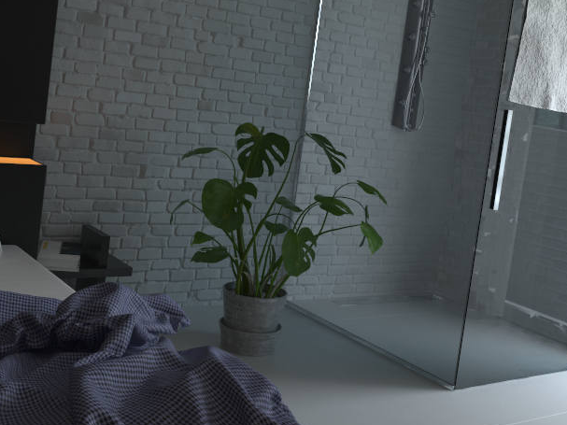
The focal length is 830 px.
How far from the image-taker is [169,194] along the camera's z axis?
4299mm

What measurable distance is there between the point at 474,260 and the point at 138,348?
73.4 inches

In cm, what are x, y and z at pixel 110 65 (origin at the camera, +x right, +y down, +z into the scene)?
(-83, -71, 397)

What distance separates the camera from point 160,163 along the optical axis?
423 cm

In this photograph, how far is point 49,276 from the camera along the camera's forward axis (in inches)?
123

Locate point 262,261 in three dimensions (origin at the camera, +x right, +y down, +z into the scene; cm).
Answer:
(-11, 27, 472)

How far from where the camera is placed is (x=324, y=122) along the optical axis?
4.51 metres

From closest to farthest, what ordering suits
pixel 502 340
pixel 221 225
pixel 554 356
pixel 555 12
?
pixel 221 225 → pixel 555 12 → pixel 502 340 → pixel 554 356

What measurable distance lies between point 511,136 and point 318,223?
1.32 m

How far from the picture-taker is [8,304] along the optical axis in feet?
7.52

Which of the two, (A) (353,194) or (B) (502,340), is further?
(A) (353,194)

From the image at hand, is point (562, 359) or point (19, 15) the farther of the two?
point (562, 359)

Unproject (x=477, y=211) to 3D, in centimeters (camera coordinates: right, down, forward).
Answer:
(85, 0, 360)

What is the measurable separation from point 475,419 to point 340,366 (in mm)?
699

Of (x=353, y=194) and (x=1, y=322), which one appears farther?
(x=353, y=194)

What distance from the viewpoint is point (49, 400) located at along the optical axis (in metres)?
1.71

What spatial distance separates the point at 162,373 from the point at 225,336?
202 cm

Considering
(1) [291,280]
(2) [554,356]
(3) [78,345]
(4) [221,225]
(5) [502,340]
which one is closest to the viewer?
(3) [78,345]

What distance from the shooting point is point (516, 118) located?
3.59 m

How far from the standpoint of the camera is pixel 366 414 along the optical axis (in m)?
3.34

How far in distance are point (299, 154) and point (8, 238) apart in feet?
5.69

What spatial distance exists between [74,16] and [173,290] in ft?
4.94

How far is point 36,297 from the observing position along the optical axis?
2361 mm
